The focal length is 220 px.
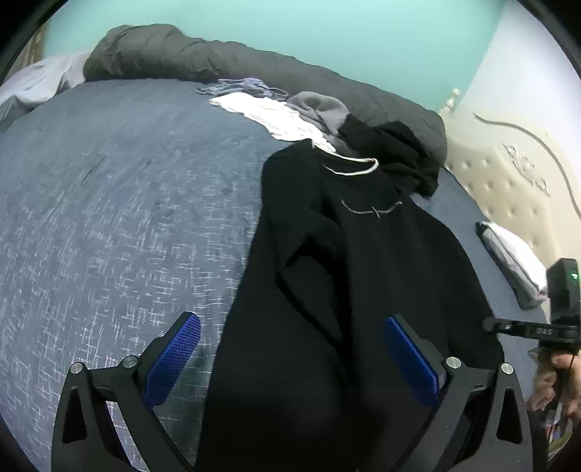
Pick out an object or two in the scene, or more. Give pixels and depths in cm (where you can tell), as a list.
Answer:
- black sweatshirt [363, 272]: 21.2 cm
- crumpled black garment [396, 153]: 49.3 cm
- cream headboard [515, 188]
- bed [109, 218]: 17.2 cm
- dark grey duvet [218, 61]: 56.5 cm

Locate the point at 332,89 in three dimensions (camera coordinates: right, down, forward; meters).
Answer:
(0.168, -0.654, 0.748)

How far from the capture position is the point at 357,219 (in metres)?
0.275

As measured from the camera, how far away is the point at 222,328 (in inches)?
6.47

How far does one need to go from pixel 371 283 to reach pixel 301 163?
8.21 inches

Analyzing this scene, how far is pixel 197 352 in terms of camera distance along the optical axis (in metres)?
0.144

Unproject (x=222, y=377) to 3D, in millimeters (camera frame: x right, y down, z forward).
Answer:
(-50, 94, 136)

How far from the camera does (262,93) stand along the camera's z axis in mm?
564

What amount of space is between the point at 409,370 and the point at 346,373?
105 mm

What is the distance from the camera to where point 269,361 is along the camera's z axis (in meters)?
0.156

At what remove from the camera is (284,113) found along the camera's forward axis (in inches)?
21.12

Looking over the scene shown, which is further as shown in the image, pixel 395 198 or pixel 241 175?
pixel 395 198

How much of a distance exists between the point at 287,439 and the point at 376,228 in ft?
0.914

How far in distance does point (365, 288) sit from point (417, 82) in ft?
4.741

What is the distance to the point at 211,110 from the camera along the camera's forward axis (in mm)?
449

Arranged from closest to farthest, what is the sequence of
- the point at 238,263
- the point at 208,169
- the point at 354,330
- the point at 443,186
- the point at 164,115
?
the point at 354,330 → the point at 238,263 → the point at 208,169 → the point at 164,115 → the point at 443,186

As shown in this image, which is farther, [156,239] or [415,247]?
[415,247]

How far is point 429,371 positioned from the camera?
61mm
